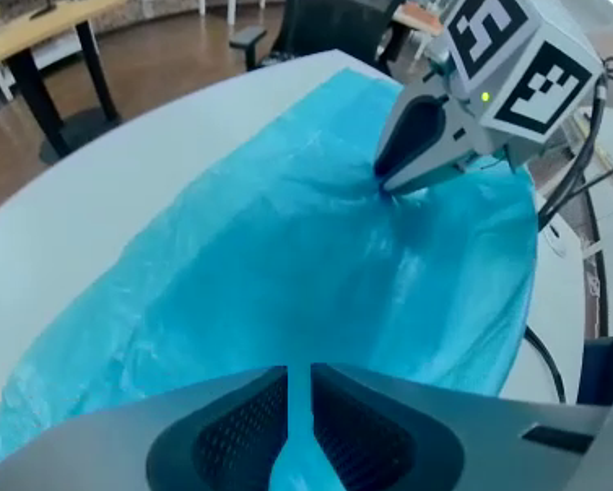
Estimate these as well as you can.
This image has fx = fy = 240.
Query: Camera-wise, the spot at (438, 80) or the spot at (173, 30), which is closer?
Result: The spot at (438, 80)
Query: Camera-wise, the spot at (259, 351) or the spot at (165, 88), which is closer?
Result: The spot at (259, 351)
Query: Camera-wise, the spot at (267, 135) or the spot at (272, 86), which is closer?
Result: The spot at (267, 135)
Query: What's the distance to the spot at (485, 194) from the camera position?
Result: 284 mm
